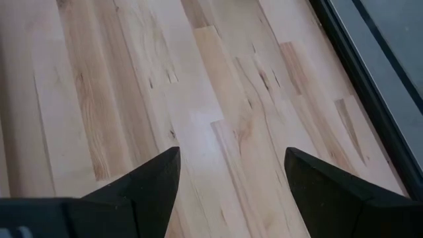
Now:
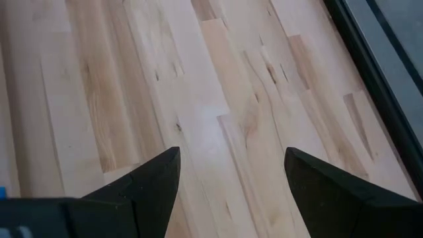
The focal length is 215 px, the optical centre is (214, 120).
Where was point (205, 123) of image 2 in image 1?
[199, 129]
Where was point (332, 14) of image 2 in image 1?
[322, 21]
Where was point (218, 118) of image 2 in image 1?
[212, 124]
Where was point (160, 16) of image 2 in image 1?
[153, 24]
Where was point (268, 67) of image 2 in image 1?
[261, 73]
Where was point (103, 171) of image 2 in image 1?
[96, 179]
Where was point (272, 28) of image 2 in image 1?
[264, 35]
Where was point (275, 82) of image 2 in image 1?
[268, 88]
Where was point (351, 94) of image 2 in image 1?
[342, 100]
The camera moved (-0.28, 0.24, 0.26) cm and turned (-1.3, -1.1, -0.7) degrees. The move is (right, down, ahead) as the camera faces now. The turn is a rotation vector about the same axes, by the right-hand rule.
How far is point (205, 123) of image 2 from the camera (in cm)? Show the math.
In image 1: (199, 129)
Lens distortion: small
Corrected for the turn = (199, 129) rotated by (1.3, 1.1, 0.7) degrees = (203, 124)
Parallax in x = 203 − 205 = -2 px, too small to triangulate
Depth ≈ 28.9 cm
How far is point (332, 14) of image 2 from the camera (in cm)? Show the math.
In image 1: (322, 21)
Lens distortion: small
Corrected for the turn = (322, 21) rotated by (1.3, 1.1, 0.7) degrees = (330, 15)
Parallax in x = 330 − 332 = -2 px, too small to triangulate
Depth ≈ 36.4 cm
